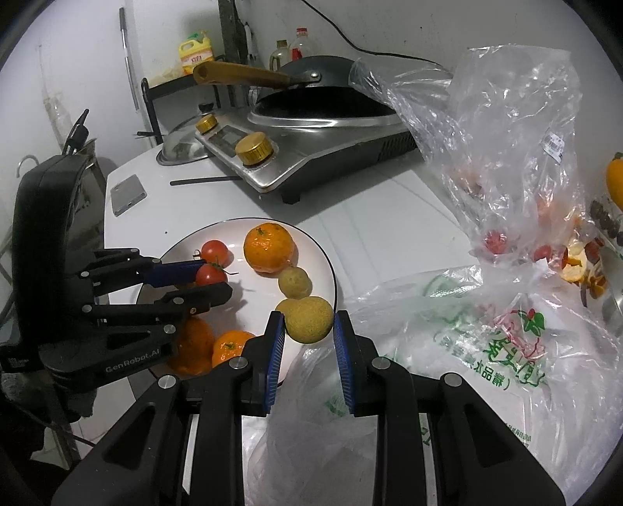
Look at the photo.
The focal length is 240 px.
pixel of the round yellow-brown fruit - 308,319
greater camera distance (the surface at 241,399, the cooker at 312,156) - the cooker at 312,156
white printed bag (x, y) - 487,350
